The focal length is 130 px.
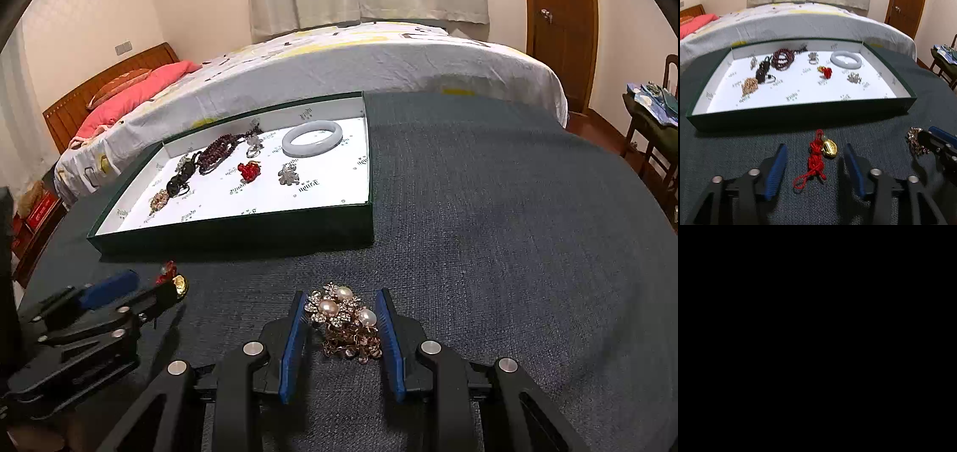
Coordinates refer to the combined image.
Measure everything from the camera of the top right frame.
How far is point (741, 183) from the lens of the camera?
0.059m

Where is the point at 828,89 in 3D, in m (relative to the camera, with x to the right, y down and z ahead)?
(0.015, -0.034, 0.197)

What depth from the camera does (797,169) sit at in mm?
118

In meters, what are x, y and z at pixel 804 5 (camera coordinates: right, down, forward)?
(-0.129, -1.000, 0.925)

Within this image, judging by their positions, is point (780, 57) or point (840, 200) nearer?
point (840, 200)

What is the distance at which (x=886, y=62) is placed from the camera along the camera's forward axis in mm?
222

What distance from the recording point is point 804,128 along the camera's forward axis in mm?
150

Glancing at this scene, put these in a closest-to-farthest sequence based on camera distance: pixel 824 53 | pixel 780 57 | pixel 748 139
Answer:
pixel 748 139
pixel 780 57
pixel 824 53

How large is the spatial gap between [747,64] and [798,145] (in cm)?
20.8

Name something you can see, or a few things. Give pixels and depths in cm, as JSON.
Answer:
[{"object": "gold pendant", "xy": [819, 157], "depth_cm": 11.9}]

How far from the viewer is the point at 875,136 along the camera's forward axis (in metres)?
0.150

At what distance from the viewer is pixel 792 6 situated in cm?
78.6

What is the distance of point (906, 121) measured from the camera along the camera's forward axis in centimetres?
17.0

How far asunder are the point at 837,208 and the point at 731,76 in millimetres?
263

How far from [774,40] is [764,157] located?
9.65 inches

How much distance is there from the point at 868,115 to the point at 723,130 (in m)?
0.188

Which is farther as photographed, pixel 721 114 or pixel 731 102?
pixel 731 102

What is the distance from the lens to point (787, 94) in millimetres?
182
